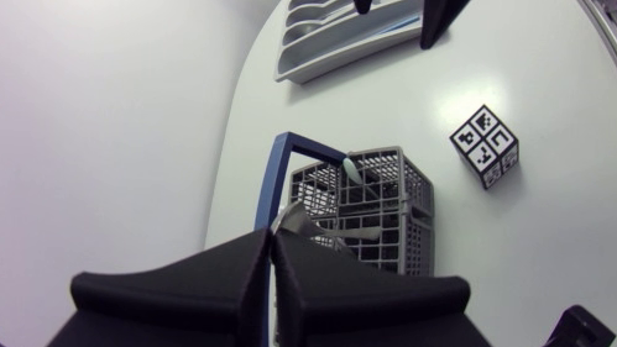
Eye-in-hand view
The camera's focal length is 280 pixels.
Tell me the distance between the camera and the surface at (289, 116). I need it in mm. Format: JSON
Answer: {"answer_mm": 584}
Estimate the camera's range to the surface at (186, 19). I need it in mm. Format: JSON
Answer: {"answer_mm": 710}
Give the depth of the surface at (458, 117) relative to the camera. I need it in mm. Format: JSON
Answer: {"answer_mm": 342}
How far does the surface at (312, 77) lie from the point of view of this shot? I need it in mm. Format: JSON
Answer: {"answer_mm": 558}
